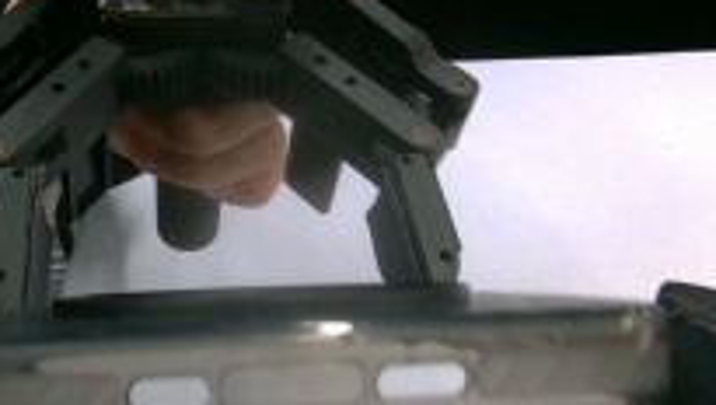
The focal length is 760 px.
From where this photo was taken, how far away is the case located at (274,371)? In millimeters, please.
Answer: about 72 millimeters
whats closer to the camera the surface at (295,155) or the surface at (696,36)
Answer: the surface at (295,155)
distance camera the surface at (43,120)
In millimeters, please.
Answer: about 167 millimeters
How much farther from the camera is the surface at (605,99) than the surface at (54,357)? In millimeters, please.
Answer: about 448 millimeters
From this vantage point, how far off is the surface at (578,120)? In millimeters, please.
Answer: about 485 millimeters
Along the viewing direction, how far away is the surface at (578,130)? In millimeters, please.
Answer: about 474 millimeters
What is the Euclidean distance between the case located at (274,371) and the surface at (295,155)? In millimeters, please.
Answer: about 159 millimeters
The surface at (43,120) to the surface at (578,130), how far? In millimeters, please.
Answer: about 365 millimeters
